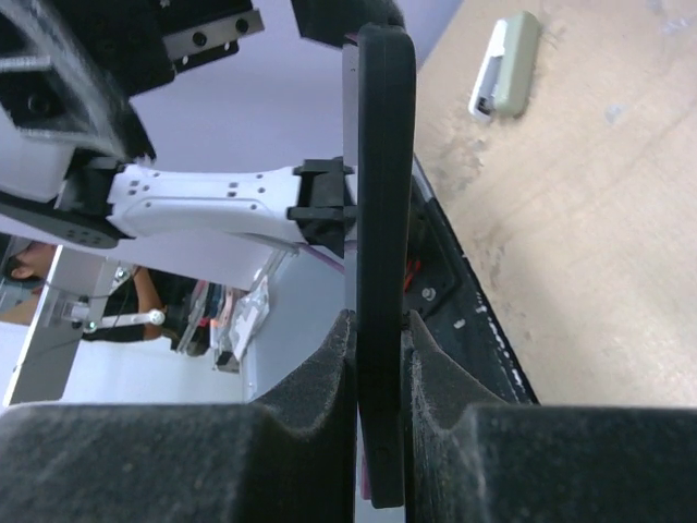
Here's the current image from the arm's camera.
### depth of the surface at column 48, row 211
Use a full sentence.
The range from the camera to the surface at column 48, row 211 is 46.8 cm.

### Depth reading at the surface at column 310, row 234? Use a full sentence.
From the lens, the surface at column 310, row 234 is about 46.6 cm away.

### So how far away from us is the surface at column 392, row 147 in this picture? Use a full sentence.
The camera sees the surface at column 392, row 147 at a depth of 9.5 cm.

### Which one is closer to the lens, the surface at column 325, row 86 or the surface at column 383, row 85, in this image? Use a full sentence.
The nearer to the camera, of the surface at column 325, row 86 and the surface at column 383, row 85, is the surface at column 383, row 85.

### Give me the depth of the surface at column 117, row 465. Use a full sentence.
The depth of the surface at column 117, row 465 is 3.3 cm.

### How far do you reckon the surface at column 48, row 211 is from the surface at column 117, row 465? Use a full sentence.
Taking depth into account, the surface at column 48, row 211 and the surface at column 117, row 465 are 51.4 cm apart.

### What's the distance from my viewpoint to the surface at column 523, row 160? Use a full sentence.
The camera is separated from the surface at column 523, row 160 by 42.7 cm.

